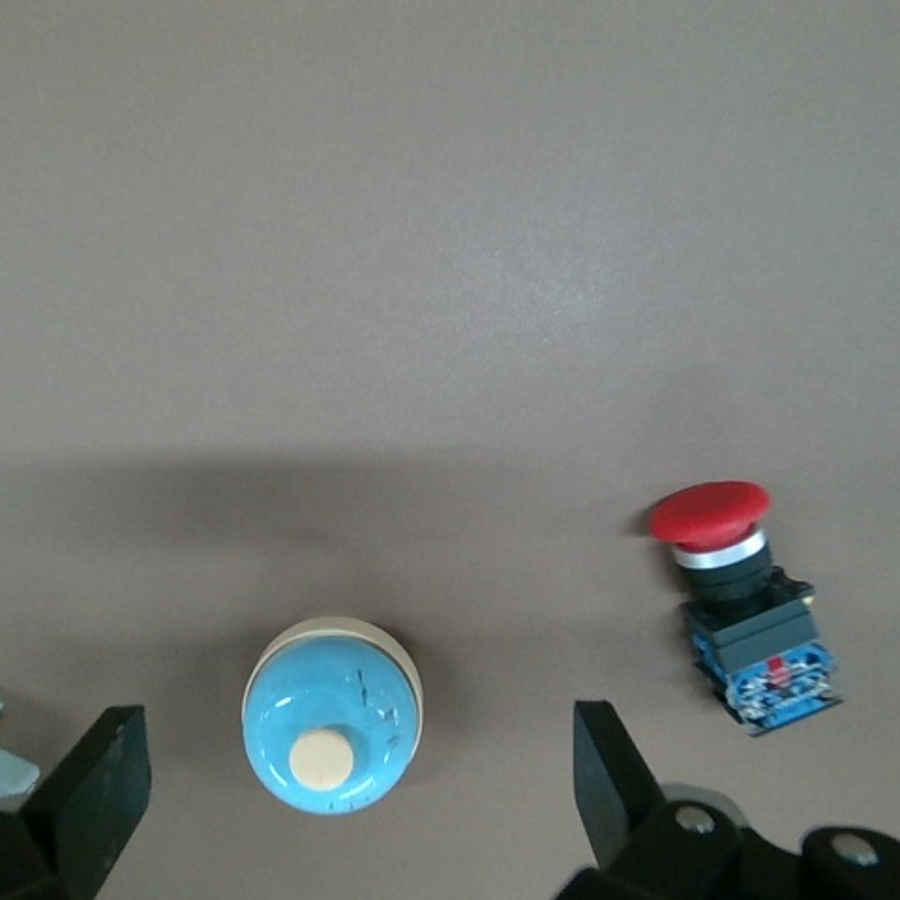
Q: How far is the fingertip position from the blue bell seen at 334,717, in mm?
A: Around 70 mm to the blue bell seen at 334,717.
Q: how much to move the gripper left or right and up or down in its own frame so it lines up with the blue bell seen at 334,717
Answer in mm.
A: To line the gripper up with the blue bell seen at 334,717 in its own frame, it should move 11 mm left and 31 mm down.
